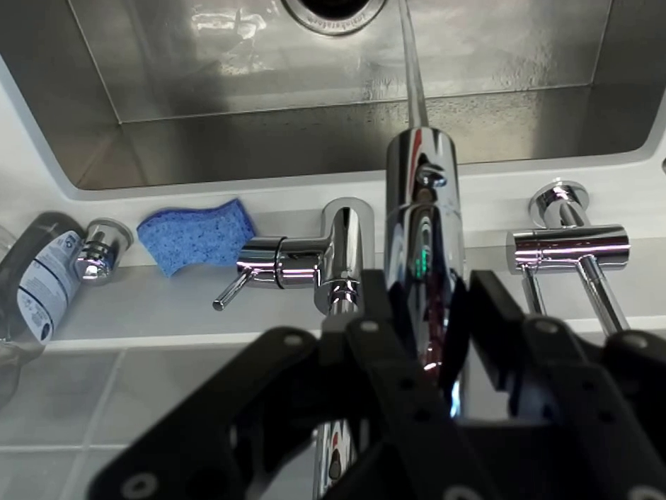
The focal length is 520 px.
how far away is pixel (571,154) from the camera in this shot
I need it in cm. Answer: 51.5 cm
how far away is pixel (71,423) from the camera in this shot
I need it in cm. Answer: 45.4 cm
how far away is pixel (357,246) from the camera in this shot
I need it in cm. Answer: 47.3 cm
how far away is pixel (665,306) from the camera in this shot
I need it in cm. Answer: 47.3 cm
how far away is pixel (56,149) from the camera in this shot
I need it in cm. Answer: 50.9 cm
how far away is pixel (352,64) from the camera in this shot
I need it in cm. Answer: 60.4 cm
